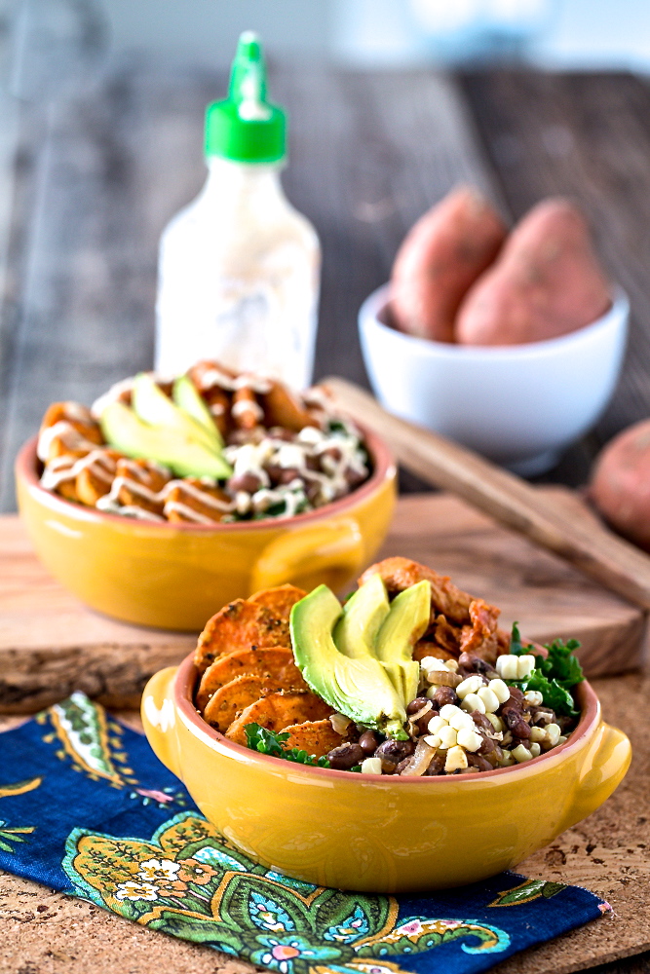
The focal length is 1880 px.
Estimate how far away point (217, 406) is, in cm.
89.7
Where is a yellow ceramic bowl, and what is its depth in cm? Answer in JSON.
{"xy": [380, 805], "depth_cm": 67.8}
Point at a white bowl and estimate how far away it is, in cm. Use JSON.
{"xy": [497, 384], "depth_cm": 106.7}
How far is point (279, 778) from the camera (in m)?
0.686
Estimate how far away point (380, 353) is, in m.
1.098
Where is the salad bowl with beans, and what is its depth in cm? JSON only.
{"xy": [384, 776], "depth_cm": 67.7}
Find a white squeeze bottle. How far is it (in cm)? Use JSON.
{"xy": [240, 247], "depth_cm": 103.1}
